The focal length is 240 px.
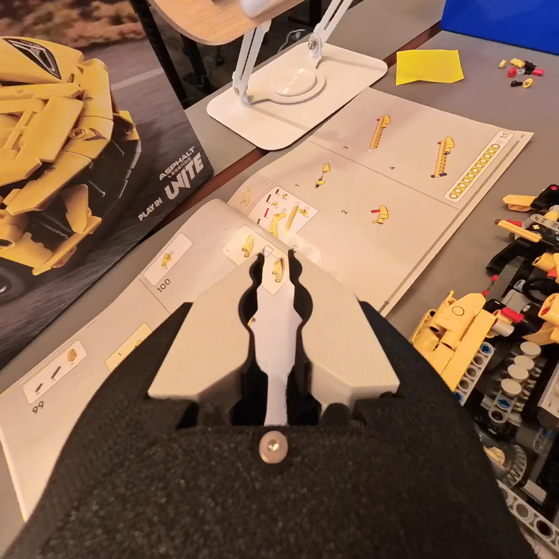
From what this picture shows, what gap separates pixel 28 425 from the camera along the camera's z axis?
19.5 centimetres

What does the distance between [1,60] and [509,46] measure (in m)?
0.526

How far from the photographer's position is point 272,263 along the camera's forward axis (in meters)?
0.201

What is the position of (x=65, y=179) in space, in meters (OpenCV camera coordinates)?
(-0.164, -0.077, 0.187)

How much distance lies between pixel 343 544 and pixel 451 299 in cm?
15.2

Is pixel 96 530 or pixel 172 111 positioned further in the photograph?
pixel 172 111

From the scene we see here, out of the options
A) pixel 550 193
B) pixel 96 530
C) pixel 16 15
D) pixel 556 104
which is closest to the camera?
pixel 96 530

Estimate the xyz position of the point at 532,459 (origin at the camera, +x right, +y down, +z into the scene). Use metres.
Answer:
(0.134, 0.095, 0.130)

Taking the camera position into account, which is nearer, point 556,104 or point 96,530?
point 96,530

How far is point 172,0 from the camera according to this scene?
0.159 meters

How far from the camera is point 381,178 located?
25.0 cm

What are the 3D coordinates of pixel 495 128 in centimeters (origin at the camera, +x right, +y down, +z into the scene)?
(22.8, -16.0, 25.6)

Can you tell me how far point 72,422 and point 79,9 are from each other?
0.935 ft

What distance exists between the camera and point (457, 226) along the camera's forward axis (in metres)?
0.214

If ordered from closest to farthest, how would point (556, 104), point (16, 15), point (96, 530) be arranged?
point (96, 530), point (16, 15), point (556, 104)

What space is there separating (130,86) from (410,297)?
27.6 centimetres

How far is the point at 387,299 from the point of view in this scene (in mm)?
190

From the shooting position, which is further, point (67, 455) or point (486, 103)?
point (486, 103)

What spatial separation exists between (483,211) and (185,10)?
0.924 ft

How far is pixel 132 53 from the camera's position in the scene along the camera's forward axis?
0.592 feet

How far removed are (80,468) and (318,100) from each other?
0.398 m

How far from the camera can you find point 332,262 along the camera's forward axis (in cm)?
20.9

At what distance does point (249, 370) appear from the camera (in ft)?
0.233
